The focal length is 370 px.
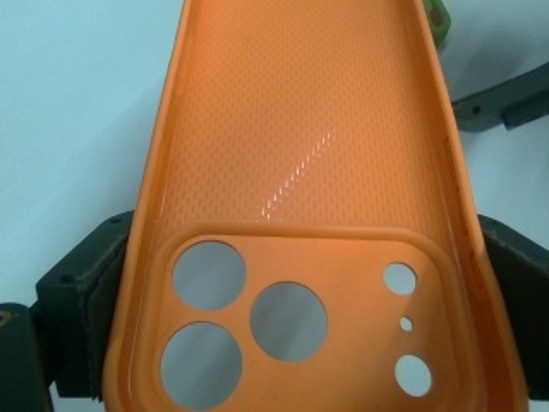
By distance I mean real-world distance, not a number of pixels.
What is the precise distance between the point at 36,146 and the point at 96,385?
0.166m

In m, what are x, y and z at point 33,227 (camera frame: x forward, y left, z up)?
(0.171, 0.114, -0.010)

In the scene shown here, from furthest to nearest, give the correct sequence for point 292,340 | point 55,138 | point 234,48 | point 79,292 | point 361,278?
point 55,138 > point 292,340 > point 234,48 > point 361,278 > point 79,292

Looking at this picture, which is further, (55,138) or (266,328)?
(55,138)

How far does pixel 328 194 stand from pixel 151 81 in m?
0.163

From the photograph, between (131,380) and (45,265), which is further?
(45,265)

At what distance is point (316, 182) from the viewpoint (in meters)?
0.089

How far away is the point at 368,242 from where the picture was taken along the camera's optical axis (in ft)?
0.272

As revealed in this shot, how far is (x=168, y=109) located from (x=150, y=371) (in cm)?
5.9

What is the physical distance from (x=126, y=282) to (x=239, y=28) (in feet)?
0.268

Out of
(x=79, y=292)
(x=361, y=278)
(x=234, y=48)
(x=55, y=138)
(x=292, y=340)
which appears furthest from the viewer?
(x=55, y=138)

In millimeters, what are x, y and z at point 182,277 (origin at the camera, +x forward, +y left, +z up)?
(168, 42, -32)

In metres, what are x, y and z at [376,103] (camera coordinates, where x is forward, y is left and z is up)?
(0.100, -0.027, 0.027)

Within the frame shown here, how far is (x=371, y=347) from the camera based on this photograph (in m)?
0.074

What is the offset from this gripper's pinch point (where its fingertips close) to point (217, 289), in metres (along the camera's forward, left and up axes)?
(0.054, 0.032, -0.030)

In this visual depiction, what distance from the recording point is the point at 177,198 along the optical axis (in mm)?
85

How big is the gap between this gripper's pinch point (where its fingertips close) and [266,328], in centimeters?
6.8

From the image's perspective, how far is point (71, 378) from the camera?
63 mm

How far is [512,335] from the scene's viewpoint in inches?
2.77

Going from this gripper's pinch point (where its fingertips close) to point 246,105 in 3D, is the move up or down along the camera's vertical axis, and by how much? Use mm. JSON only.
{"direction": "up", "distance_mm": 34}

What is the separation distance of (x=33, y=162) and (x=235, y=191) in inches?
5.95

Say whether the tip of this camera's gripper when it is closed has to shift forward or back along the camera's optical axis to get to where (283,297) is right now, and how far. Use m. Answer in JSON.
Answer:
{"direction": "forward", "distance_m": 0.054}

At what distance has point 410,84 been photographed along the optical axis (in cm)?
10.3

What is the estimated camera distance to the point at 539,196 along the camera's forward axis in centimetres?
20.0

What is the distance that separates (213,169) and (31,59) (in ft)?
0.629

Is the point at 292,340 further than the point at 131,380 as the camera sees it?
Yes

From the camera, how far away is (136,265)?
0.243 ft
